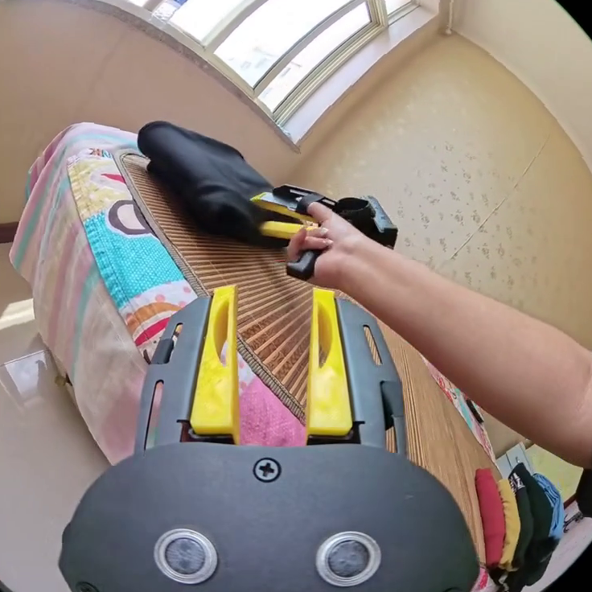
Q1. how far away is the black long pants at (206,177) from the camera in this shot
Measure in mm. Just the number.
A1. 290

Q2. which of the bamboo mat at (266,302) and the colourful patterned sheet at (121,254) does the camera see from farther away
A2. bamboo mat

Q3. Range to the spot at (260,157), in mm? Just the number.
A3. 1439

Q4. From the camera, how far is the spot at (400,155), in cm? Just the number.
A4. 160.4

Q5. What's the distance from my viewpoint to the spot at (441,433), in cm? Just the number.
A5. 55.7

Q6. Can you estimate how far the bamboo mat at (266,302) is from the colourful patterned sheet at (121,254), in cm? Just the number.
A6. 20.5

